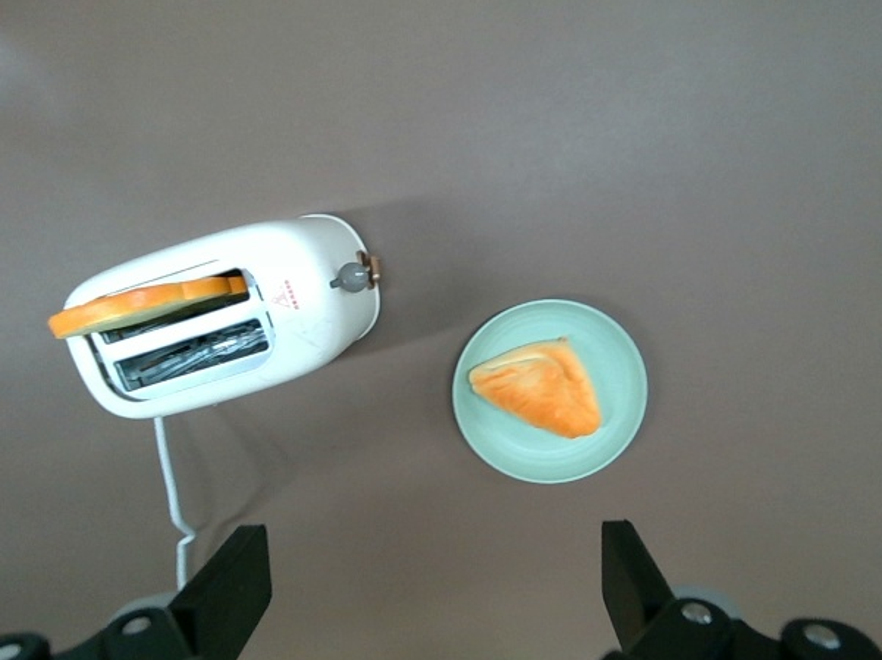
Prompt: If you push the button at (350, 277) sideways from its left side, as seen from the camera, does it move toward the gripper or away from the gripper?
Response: toward the gripper

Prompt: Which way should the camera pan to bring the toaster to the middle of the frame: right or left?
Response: left

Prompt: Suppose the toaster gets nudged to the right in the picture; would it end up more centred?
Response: yes

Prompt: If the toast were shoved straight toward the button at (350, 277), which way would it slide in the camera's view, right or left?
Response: right

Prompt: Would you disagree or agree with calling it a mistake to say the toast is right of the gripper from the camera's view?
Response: agree

